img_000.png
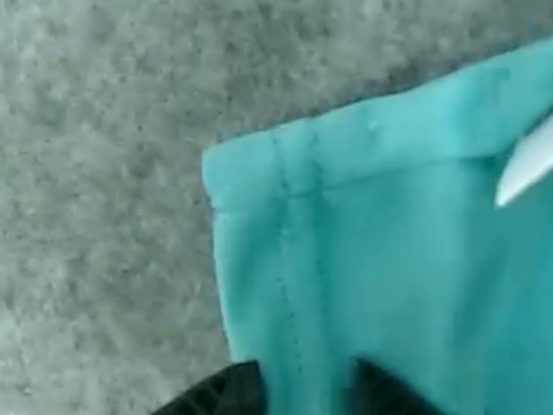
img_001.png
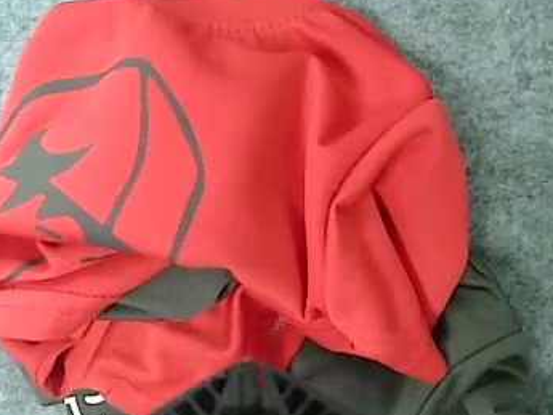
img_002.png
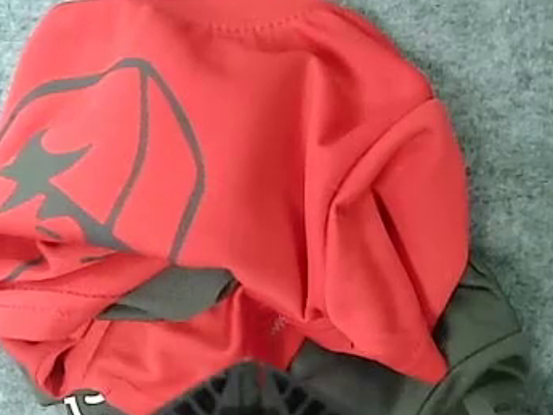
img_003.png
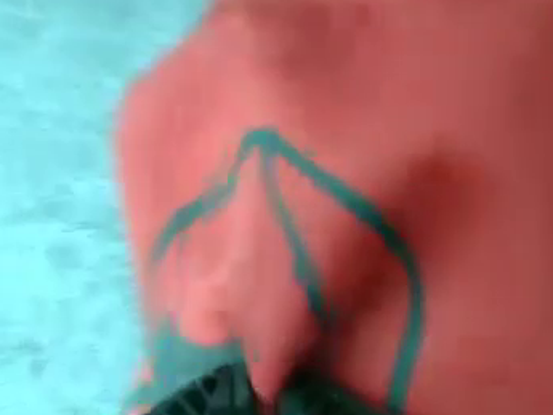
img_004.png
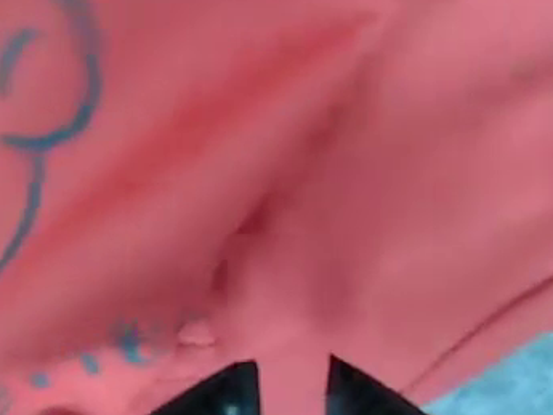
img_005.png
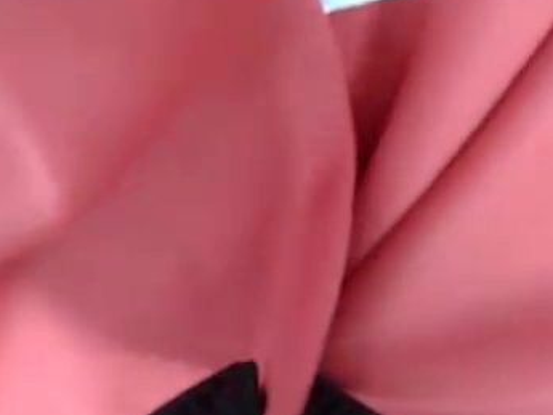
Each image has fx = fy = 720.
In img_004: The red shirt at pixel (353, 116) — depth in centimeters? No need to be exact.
13 cm
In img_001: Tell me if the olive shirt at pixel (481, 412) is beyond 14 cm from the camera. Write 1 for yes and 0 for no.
1
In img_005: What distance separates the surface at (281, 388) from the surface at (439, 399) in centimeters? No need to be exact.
3 cm
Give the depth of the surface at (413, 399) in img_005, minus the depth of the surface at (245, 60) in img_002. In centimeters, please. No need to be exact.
-12 cm
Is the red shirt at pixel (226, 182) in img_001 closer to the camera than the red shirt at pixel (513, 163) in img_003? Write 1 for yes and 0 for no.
0
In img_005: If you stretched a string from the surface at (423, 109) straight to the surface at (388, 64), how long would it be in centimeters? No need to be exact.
1 cm
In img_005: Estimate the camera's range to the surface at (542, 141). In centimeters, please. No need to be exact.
11 cm
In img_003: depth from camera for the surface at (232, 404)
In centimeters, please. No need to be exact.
12 cm
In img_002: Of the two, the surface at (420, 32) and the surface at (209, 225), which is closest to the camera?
the surface at (209, 225)
